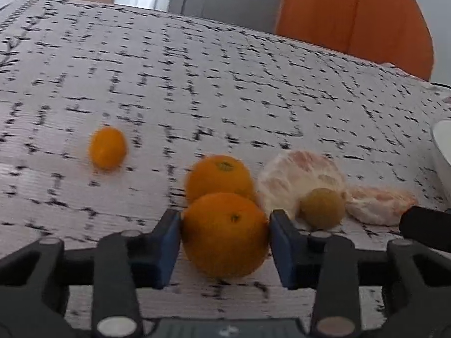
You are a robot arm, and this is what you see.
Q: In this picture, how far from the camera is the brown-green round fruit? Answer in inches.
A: about 8.6 inches
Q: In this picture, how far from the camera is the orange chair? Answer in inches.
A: about 33.4 inches
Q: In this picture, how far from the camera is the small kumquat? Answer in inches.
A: about 8.3 inches
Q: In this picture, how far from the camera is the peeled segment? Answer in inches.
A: about 9.1 inches
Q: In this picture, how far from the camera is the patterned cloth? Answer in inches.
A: about 12.9 inches
